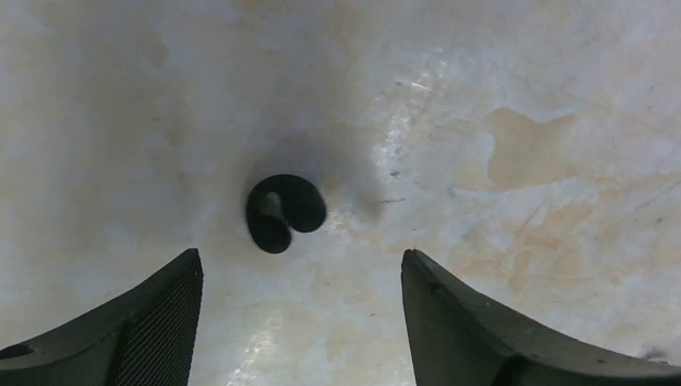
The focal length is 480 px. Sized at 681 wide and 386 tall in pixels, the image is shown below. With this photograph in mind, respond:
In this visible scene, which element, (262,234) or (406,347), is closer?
(262,234)

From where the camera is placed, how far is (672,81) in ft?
0.53

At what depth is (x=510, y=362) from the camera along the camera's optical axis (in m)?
0.07

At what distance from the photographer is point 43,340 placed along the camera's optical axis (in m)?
0.08

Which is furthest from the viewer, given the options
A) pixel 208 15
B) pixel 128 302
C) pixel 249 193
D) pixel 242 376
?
pixel 242 376

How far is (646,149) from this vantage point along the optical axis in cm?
17.3

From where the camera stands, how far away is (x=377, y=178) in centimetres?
15.8

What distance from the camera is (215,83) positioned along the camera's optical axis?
0.438ft

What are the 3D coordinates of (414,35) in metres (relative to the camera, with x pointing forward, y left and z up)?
(0.138, -0.021, 0.045)

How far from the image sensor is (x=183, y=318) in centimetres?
12.0

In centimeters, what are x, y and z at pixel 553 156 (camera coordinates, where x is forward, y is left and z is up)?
(16.7, -7.2, 1.2)

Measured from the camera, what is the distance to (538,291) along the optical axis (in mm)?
197

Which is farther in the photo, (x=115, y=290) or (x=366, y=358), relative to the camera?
(x=366, y=358)

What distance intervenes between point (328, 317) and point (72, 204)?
9.9 cm

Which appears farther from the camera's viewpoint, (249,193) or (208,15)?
(249,193)

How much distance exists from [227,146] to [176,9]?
4.1 centimetres

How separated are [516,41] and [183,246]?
122 millimetres

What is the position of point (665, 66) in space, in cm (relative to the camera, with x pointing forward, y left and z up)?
(15.9, -10.3, 4.0)

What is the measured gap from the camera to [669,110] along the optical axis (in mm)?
167

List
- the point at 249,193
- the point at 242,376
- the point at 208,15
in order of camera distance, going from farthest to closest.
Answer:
the point at 242,376 → the point at 249,193 → the point at 208,15

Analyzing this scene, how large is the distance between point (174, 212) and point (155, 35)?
5.5 cm

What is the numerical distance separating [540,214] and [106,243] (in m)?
0.15
